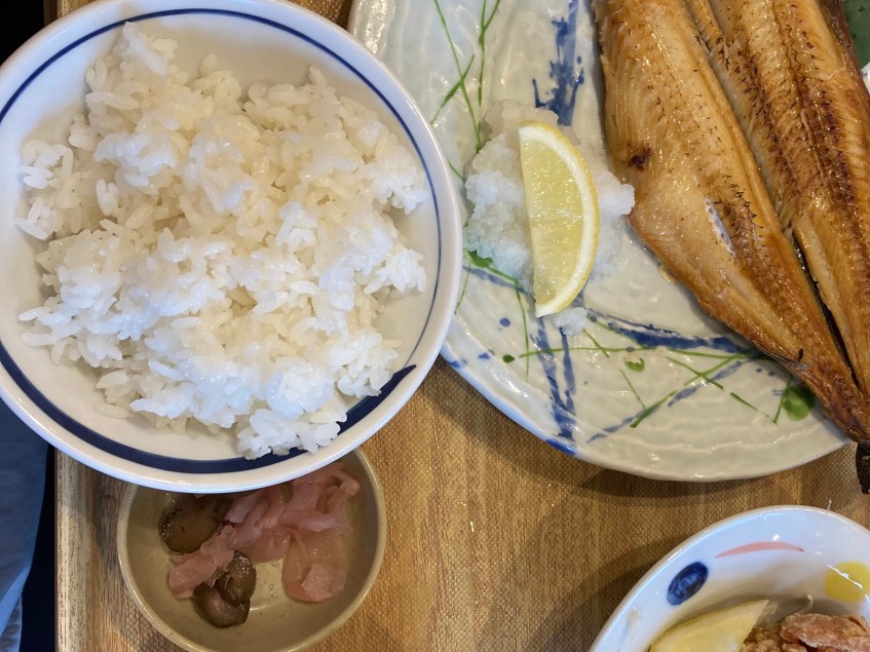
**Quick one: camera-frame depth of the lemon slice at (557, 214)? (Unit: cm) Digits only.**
47.9

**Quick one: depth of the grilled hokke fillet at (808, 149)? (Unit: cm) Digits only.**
52.2

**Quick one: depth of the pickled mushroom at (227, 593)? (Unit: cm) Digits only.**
45.0

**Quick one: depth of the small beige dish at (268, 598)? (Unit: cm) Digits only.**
46.3

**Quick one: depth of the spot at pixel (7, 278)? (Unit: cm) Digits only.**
38.7

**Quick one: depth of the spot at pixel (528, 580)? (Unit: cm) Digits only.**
50.3

